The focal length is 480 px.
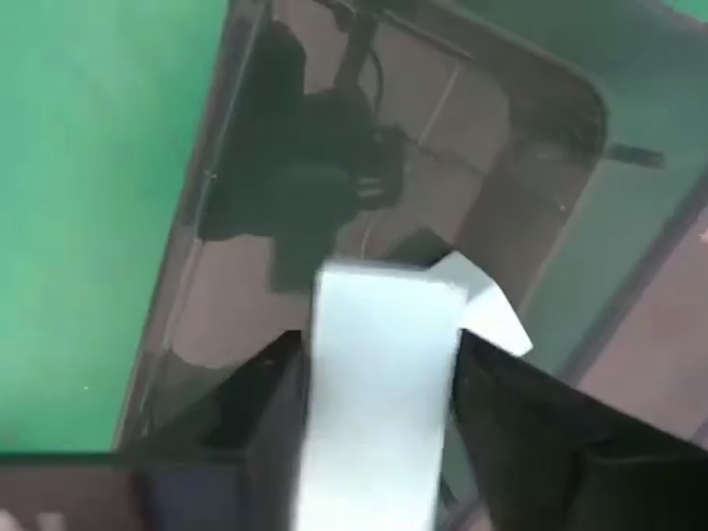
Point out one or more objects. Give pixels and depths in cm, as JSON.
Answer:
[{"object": "pale mint block", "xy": [385, 347], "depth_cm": 9.1}]

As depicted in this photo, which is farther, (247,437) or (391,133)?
(391,133)

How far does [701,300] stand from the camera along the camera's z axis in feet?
0.698

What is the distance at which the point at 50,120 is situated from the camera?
0.403ft

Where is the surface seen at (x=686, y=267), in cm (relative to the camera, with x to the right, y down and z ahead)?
(13.7, 0.1, 20.3)

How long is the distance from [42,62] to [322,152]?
7.7 centimetres

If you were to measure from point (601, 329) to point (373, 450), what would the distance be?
0.149 m

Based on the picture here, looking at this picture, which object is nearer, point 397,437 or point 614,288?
point 397,437

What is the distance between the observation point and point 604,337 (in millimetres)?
207

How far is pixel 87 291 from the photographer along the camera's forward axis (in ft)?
0.471

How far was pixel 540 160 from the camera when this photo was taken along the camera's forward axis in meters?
0.165

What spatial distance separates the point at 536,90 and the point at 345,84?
0.203 feet

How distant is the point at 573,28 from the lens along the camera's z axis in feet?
0.488

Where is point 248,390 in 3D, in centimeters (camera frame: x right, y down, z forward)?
(-1.6, 1.9, 7.3)

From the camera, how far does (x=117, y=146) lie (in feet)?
0.425

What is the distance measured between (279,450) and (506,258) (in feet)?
0.420

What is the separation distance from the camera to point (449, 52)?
0.467ft

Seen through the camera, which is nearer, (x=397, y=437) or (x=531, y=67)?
(x=397, y=437)
